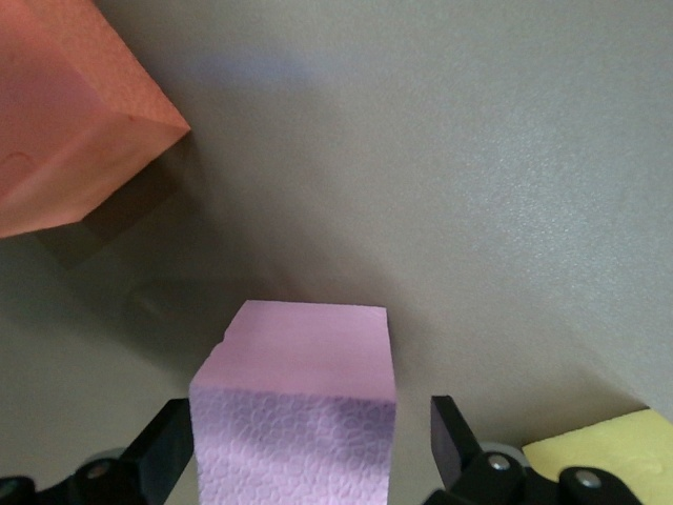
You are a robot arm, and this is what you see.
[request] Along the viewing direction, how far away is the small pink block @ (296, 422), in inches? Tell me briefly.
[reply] Measured from the camera, the small pink block @ (296, 422) is 4.5 inches away.
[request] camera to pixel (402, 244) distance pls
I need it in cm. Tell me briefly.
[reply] Relative to the camera, pixel (402, 244) sits at a depth of 16.3 centimetres.
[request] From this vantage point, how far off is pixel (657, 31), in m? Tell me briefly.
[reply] Pixel (657, 31) is at a depth of 0.139 metres.
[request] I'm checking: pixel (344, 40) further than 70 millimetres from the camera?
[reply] Yes
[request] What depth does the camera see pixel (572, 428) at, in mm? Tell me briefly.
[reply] From the lens, pixel (572, 428) is about 180 millimetres away.
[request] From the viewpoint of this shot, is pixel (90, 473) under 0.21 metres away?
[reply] Yes
